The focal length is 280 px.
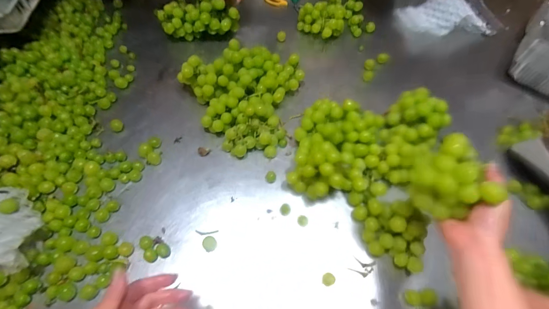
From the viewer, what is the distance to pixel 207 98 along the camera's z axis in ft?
2.098

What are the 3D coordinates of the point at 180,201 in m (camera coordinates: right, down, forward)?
(-0.184, 0.092, 0.542)

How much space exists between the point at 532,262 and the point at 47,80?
3.416 ft

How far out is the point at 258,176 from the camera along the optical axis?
22.78 inches

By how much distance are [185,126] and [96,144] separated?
7.46 inches

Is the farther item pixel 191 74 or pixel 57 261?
pixel 191 74

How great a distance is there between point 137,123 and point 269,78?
0.313m

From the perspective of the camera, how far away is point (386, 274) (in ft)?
1.599

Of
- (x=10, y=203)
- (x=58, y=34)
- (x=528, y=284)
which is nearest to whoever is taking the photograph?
(x=528, y=284)

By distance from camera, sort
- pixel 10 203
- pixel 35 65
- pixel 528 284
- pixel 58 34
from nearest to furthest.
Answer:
pixel 528 284 → pixel 10 203 → pixel 35 65 → pixel 58 34

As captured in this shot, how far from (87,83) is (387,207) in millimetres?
719

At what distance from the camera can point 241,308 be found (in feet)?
1.552

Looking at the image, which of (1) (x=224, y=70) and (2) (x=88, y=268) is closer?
(2) (x=88, y=268)

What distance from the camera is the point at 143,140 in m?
0.601

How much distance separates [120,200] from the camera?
1.784ft

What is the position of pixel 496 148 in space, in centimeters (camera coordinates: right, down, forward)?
(54.1, -1.4, 67.7)

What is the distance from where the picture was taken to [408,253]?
47.6 centimetres

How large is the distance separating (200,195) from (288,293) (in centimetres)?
24.5

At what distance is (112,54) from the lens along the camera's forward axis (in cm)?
73.2

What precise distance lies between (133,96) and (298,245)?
511 millimetres

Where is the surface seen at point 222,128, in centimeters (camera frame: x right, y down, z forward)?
(-11.3, -5.7, 60.2)

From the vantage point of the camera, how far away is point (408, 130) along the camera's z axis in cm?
56.1

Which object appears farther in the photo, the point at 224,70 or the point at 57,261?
the point at 224,70
